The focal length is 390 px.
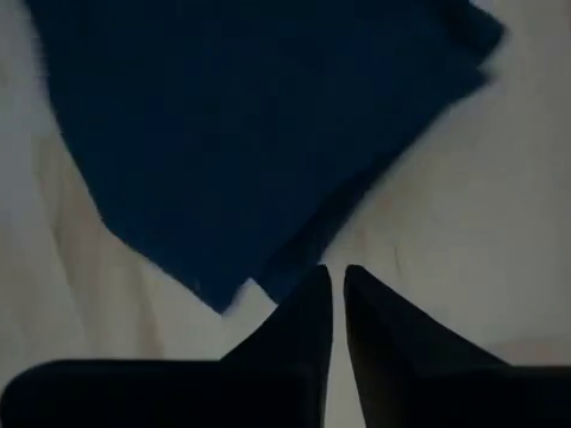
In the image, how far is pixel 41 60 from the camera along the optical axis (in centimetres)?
22.1

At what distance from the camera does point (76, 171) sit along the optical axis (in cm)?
22.8

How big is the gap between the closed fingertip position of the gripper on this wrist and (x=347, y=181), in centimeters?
9.8

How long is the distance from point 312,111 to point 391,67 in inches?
1.71

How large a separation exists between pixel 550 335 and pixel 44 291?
0.957ft

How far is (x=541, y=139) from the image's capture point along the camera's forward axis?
0.178 m

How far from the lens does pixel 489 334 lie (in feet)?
0.649

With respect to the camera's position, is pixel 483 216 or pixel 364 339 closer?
pixel 364 339

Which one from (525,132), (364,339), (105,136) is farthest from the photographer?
(105,136)

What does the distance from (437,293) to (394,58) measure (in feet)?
0.393

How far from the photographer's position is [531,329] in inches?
7.61

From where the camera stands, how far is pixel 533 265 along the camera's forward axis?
0.188 m

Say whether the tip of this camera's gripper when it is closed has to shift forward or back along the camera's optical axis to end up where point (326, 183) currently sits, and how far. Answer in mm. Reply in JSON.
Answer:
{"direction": "forward", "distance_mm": 91}

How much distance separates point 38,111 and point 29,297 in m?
0.116

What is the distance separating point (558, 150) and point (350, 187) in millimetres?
99

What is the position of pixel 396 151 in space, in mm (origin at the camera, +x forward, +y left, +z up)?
(192, -55, 31)

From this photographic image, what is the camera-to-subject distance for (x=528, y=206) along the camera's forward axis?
0.604 feet

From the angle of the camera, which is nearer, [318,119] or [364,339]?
[364,339]

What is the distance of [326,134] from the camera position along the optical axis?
19.6cm

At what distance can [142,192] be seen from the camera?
22.0 cm

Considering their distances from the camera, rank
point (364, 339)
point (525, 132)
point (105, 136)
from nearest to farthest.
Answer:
1. point (364, 339)
2. point (525, 132)
3. point (105, 136)

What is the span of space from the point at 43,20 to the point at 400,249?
0.756 feet

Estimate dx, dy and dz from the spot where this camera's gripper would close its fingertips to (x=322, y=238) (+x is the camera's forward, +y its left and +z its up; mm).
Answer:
(98, -6, 6)

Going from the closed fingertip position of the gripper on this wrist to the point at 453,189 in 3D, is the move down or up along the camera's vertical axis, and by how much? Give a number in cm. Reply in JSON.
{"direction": "up", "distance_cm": 3.1}

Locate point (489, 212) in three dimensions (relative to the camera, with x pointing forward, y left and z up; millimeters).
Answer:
(188, -101, 1)

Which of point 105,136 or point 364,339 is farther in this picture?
point 105,136

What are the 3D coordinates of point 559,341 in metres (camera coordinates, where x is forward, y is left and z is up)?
(0.192, -0.141, -0.066)
